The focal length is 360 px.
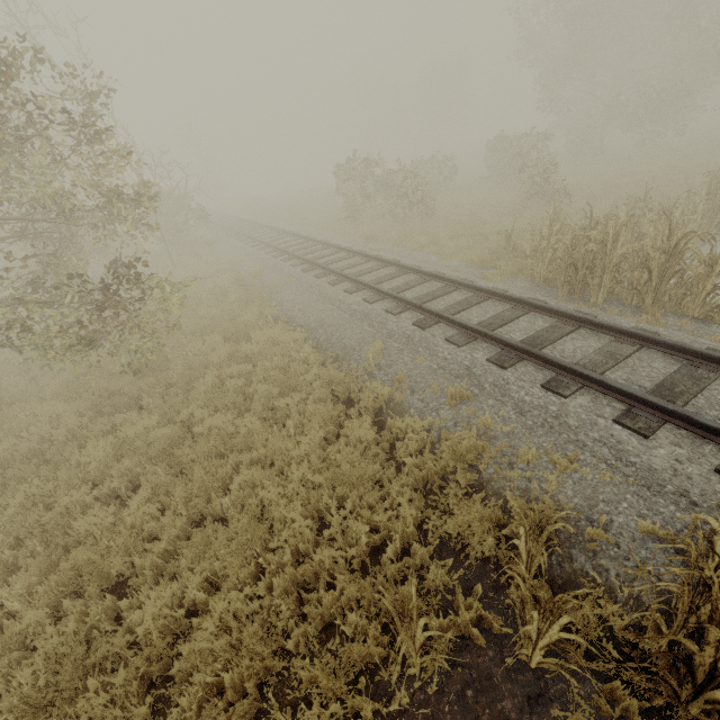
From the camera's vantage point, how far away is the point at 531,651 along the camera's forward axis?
3.17 meters

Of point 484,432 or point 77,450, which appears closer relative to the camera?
point 484,432

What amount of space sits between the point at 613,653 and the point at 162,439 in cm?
628

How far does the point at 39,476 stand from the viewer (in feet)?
20.3

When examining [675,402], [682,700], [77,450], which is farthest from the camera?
[77,450]

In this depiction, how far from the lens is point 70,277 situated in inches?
241

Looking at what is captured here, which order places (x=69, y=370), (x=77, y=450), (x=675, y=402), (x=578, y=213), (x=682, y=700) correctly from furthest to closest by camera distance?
1. (x=578, y=213)
2. (x=69, y=370)
3. (x=77, y=450)
4. (x=675, y=402)
5. (x=682, y=700)

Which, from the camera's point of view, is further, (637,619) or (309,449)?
(309,449)

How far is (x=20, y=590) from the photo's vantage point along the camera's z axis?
14.6 feet

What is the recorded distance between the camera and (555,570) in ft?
12.3

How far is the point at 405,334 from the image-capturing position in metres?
7.57

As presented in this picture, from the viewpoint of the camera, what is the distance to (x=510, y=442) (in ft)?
15.8

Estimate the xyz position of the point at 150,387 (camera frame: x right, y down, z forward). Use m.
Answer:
(-4.72, 0.62, 8.10)

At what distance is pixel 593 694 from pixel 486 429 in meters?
2.78

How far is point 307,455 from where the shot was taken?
5629 mm

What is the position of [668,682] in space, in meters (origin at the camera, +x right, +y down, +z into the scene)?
(2.32, 2.42, 2.70)

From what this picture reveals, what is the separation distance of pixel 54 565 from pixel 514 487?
238 inches

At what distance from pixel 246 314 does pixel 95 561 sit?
7.39 meters

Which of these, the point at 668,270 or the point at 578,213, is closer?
the point at 668,270

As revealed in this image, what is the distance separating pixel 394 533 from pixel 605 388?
3553 millimetres

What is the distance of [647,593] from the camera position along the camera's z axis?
10.6 ft

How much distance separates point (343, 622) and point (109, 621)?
8.68 ft

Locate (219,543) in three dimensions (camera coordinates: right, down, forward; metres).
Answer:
(-1.69, 2.23, 4.36)
